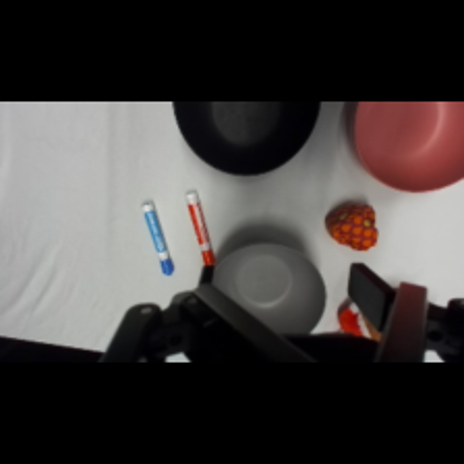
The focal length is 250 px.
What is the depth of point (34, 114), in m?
0.371
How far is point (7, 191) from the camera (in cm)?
40.6
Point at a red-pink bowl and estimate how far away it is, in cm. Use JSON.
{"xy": [404, 146], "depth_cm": 35.2}
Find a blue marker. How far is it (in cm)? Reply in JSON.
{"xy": [148, 206], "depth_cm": 38.6}
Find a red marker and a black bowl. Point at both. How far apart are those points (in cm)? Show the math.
Red marker: pixel (195, 210), depth ≈ 38.3 cm
Black bowl: pixel (235, 137), depth ≈ 36.3 cm
Gap in the image plane ≈ 11.9 cm
Depth gap = 38.3 − 36.3 = 2.0 cm
Straight-line distance = √(gap in the image plane² + depth gap²) = √(11.9² + 2.0²) = 12.1 cm
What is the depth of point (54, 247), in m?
0.430
